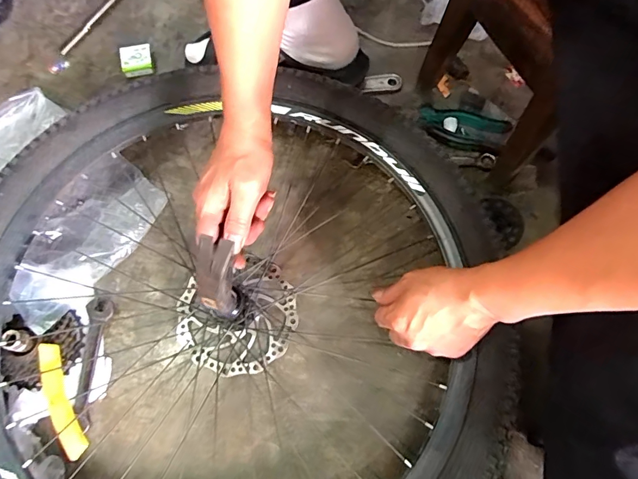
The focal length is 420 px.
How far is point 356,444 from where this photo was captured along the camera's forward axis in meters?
0.493

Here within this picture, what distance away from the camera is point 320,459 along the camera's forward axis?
1.614ft

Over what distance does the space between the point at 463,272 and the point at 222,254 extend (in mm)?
218

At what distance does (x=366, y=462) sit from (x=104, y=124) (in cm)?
52.7

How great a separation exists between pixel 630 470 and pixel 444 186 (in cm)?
32.9

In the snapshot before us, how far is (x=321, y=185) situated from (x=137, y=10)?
0.449 m

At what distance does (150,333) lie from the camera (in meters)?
0.539

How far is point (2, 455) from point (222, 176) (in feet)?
1.184

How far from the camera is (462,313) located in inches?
15.42

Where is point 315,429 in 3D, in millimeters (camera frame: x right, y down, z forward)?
(-4, 225, 500)

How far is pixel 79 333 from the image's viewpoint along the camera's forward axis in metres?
0.526

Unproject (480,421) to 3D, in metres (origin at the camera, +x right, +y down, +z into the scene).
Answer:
(0.167, 0.188, 0.435)

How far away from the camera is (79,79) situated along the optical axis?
66.5 cm

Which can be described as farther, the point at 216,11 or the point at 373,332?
the point at 373,332

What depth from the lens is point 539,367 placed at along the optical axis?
0.460 meters

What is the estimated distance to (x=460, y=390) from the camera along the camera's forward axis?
45.6cm

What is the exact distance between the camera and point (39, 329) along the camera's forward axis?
50.2cm

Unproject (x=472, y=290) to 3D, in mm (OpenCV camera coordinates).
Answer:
(136, 45, 372)

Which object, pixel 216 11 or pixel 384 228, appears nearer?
pixel 216 11

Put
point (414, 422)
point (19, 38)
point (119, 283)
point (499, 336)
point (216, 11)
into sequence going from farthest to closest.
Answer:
point (19, 38)
point (119, 283)
point (414, 422)
point (499, 336)
point (216, 11)

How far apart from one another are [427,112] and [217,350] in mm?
442

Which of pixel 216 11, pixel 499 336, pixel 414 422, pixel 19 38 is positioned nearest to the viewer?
pixel 216 11

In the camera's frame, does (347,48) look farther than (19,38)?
No
